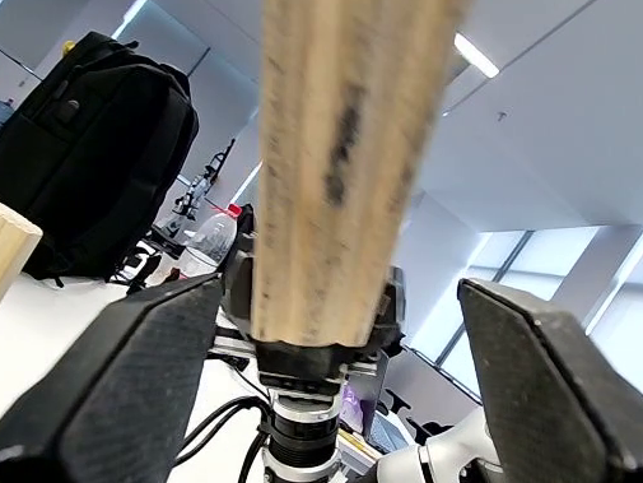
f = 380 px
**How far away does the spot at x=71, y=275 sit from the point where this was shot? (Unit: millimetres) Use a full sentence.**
The distance between the lens and the spot at x=71, y=275 is 803 mm.

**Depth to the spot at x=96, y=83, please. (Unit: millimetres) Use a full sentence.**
Seen from the camera, the spot at x=96, y=83 lies at a depth of 672 mm.

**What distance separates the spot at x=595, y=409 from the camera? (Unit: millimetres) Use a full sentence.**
Measured from the camera, the spot at x=595, y=409 is 49 mm away.

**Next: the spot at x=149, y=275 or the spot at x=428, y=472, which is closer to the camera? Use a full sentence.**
From the camera's viewpoint, the closer of the spot at x=149, y=275 and the spot at x=428, y=472 is the spot at x=428, y=472.

